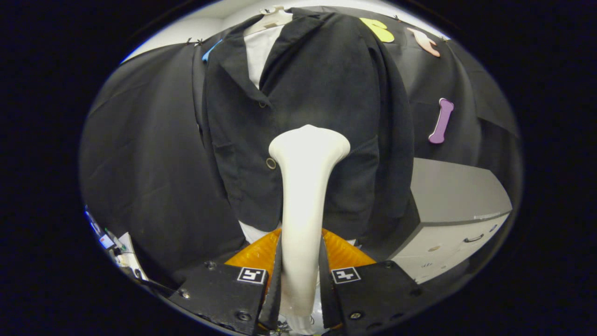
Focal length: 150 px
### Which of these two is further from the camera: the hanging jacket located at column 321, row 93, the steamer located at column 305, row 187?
the hanging jacket

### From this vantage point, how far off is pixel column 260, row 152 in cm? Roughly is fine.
roughly 25 centimeters

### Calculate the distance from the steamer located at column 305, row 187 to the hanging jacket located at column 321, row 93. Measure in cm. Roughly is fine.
roughly 16 centimeters

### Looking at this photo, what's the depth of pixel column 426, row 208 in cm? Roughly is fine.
roughly 19 centimeters

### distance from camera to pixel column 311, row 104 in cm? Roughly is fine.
roughly 20 centimeters

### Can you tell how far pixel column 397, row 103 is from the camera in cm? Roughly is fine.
roughly 18 centimeters

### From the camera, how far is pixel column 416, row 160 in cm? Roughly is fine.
roughly 33 centimeters

